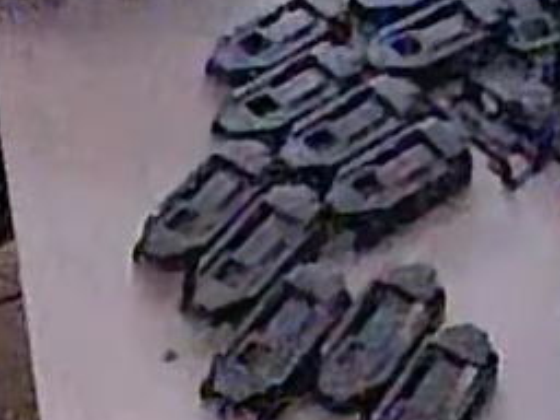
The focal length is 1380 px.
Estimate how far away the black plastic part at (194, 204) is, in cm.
40.1
